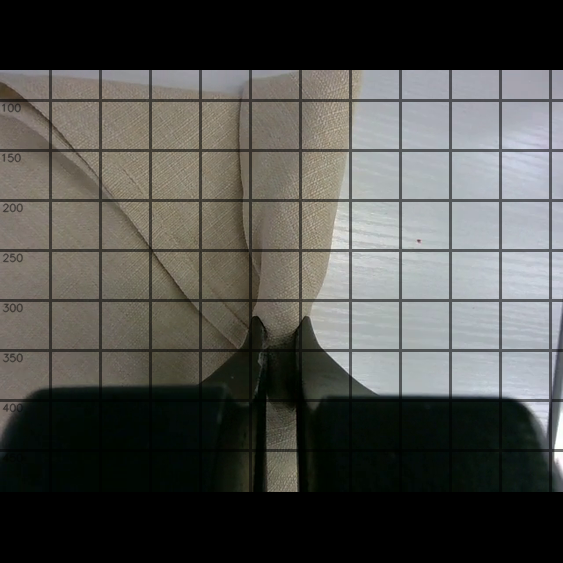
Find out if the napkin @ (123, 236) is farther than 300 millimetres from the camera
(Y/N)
N

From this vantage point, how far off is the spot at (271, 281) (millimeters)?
137

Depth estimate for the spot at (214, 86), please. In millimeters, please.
160

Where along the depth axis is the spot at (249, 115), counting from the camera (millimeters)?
154

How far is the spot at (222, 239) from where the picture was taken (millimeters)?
158

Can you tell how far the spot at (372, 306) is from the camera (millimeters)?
173

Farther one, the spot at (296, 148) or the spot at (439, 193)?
spot at (439, 193)

